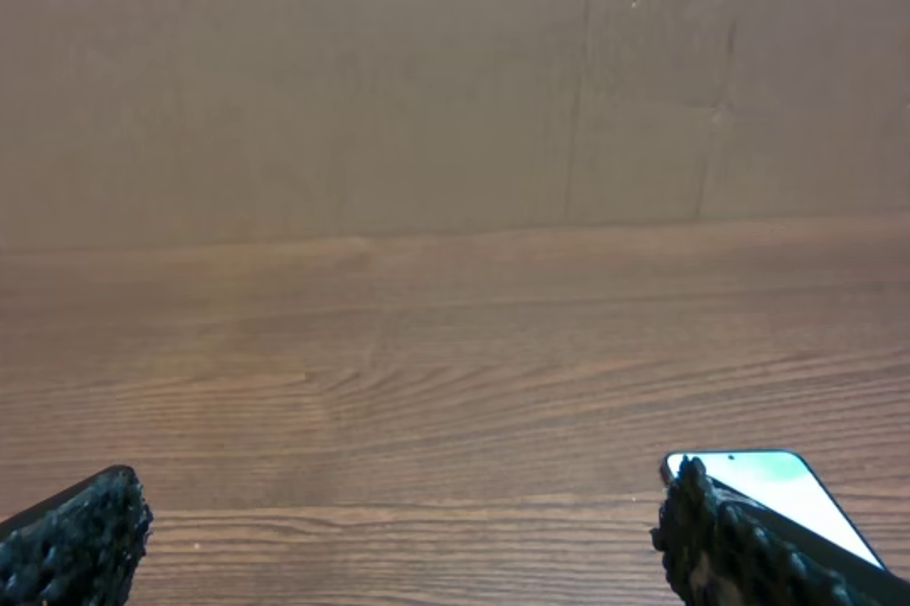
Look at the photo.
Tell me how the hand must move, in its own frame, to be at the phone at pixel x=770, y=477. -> 191 mm right; 137 mm down; 149 mm forward
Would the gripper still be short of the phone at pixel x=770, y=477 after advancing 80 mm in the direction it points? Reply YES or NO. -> YES
